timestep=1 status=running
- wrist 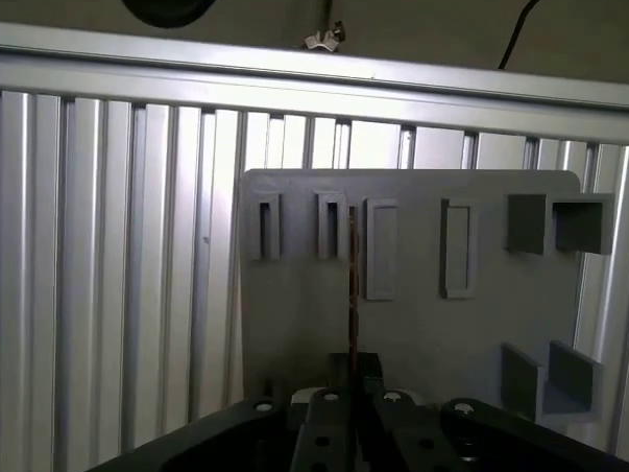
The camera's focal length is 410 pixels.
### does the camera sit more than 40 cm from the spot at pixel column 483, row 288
No

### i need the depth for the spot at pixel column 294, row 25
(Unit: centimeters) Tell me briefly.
103.1 cm, roughly.

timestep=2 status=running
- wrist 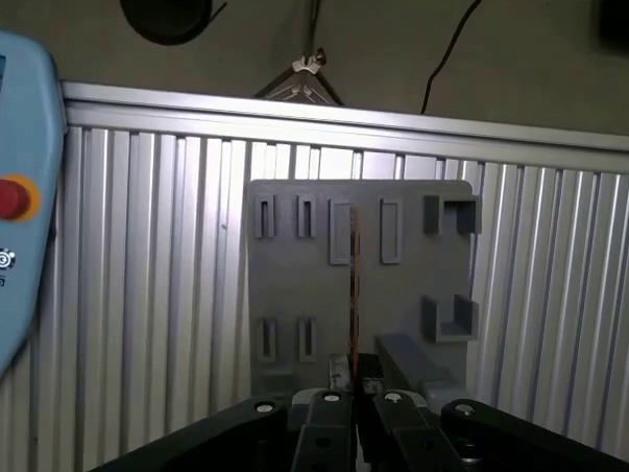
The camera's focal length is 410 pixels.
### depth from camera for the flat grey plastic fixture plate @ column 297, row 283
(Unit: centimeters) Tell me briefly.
About 37.4 cm from the camera.

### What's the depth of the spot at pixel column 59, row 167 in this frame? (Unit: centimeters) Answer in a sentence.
I'd estimate 33.4 cm.

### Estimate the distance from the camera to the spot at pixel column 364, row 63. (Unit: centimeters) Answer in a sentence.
The spot at pixel column 364, row 63 sits about 117.6 cm away.

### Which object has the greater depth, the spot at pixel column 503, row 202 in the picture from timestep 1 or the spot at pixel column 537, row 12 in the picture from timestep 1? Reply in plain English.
The spot at pixel column 537, row 12 in the picture from timestep 1, by depth.

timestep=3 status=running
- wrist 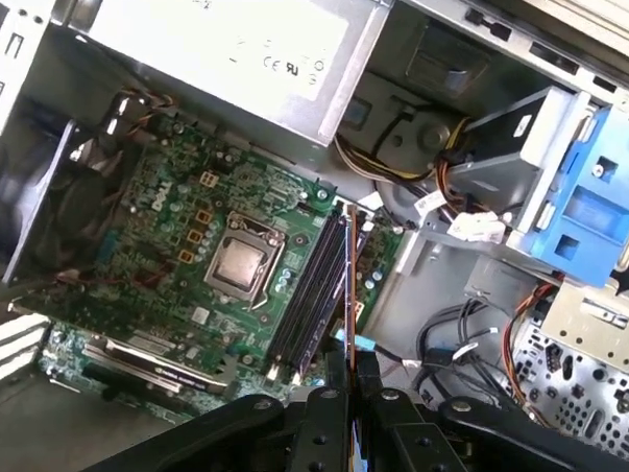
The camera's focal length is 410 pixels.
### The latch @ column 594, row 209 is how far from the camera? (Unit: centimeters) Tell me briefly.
Roughly 21.1 cm.

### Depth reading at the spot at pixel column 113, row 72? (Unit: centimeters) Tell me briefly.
Around 25.3 cm.

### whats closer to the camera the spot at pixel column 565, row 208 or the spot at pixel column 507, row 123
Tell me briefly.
Should be the spot at pixel column 565, row 208.

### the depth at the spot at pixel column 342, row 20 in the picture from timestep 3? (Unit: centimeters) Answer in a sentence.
I'd say 20.6 cm.

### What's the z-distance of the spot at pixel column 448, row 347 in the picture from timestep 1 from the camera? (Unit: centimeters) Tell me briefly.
Depth: 25.1 cm.

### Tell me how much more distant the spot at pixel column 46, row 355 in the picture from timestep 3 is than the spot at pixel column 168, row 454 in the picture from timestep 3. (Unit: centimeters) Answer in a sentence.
I'd say 27.0 cm.

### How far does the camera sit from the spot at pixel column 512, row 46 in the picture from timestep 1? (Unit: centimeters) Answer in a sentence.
Its depth is about 103.8 cm.

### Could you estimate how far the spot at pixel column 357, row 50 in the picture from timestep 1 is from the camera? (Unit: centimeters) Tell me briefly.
About 103.8 cm.

